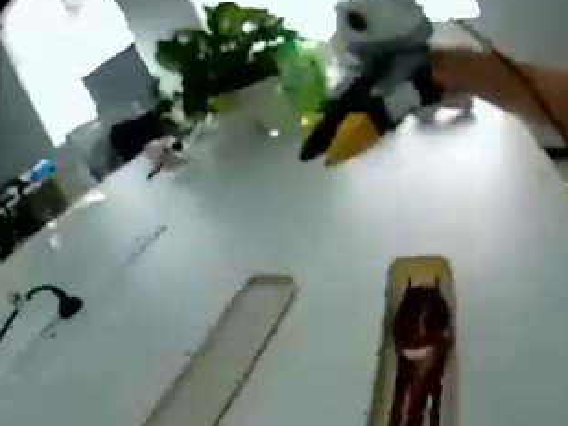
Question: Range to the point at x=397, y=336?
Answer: around 9.2 in

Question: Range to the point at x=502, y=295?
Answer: around 10.1 in

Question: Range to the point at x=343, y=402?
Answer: around 8.6 in

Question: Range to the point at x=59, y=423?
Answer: around 10.2 in

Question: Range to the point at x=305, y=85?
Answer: around 33.7 in

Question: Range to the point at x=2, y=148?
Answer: around 152.8 in

